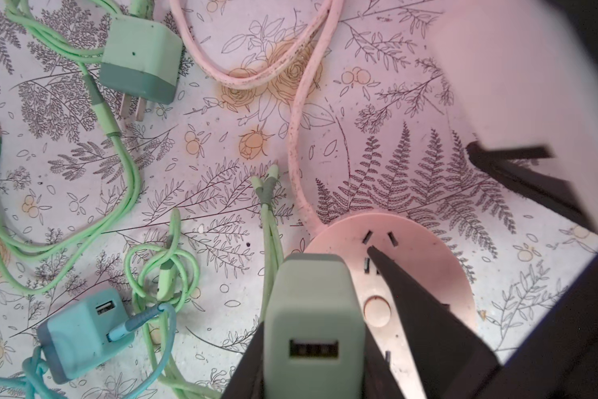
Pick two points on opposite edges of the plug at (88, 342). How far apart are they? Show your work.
Physical size: about 3.9 cm
Edge pixels: (70, 306), (100, 364)
Size in pixels = sqrt((100 - 70)^2 + (364 - 306)^2) = 65 px
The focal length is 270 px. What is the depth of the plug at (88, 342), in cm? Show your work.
Depth = focal length * physical size / size in pixels = 270 * 3.9 / 65 = 16.2 cm
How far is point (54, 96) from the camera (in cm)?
20.9
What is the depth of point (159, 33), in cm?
17.2
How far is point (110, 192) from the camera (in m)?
0.199
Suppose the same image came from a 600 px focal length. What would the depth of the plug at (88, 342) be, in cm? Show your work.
Depth = focal length * physical size / size in pixels = 600 * 3.9 / 65 = 36.0 cm
